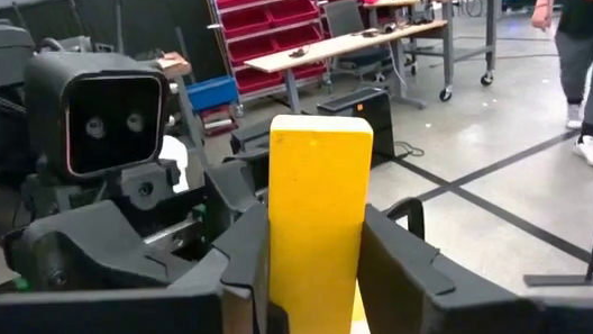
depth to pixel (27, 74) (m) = 0.15
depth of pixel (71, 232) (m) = 0.11
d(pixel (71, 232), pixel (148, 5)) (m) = 4.44
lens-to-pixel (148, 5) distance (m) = 3.86
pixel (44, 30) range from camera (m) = 3.82
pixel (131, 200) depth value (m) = 0.15
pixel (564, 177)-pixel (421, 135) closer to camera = pixel (564, 177)
